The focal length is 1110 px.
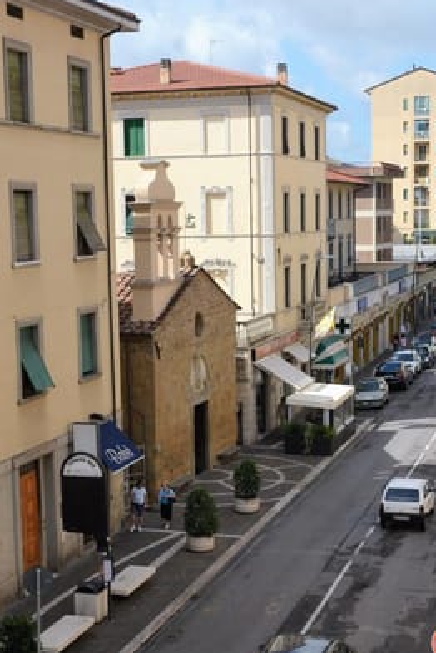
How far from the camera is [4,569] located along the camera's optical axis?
85.7ft

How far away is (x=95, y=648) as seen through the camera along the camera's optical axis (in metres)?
23.5

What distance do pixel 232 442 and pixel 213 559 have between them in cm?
1360

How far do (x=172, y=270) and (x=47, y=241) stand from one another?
29.5ft

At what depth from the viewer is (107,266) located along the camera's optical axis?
31.9m

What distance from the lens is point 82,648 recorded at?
23494 millimetres

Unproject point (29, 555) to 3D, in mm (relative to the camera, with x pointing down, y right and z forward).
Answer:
(5733, -4709, 27799)

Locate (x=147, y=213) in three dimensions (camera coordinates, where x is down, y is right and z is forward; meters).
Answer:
(-3.55, -2.22, 35.34)

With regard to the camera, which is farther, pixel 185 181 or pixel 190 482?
pixel 185 181

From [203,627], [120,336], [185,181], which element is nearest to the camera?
[203,627]

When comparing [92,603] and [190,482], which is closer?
[92,603]

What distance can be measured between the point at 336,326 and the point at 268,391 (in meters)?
8.03

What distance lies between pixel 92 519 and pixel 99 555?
13.1 ft

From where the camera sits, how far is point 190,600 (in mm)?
26679

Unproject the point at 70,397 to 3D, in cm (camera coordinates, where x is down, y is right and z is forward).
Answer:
(191, -392, 2982)

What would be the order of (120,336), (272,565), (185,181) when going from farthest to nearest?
1. (185,181)
2. (120,336)
3. (272,565)

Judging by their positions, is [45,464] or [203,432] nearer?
[45,464]

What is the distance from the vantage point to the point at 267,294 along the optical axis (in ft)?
159

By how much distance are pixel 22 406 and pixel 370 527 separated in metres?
11.6

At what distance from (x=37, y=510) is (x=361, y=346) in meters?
41.1

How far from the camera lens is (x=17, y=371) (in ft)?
88.2

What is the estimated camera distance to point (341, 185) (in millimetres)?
65706

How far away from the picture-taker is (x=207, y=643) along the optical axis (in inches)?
935
